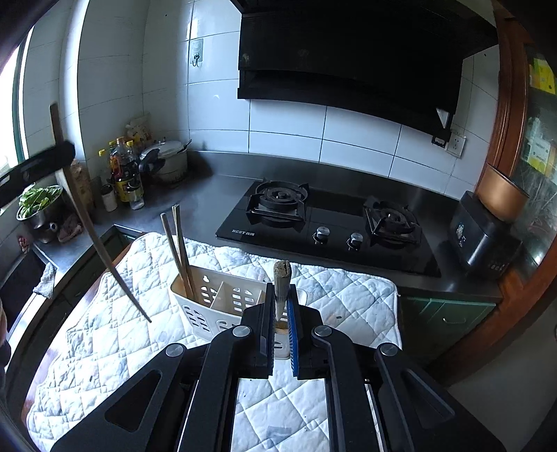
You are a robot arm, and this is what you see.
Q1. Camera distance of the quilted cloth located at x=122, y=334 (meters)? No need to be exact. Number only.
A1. 0.33

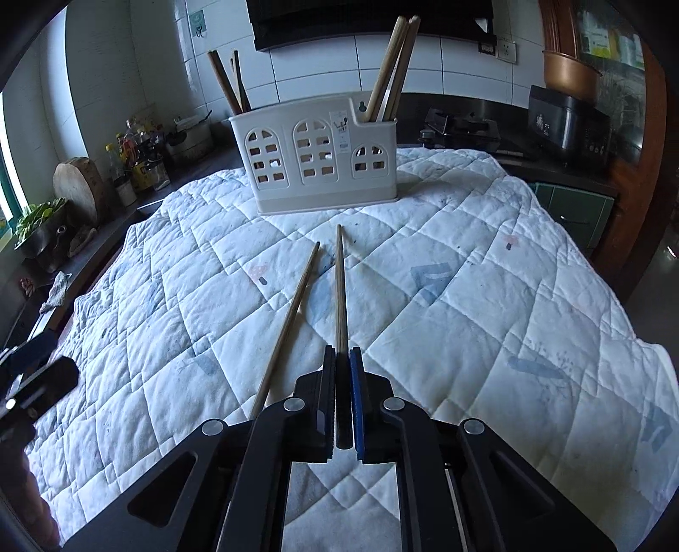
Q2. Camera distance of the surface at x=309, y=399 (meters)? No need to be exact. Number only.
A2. 0.09

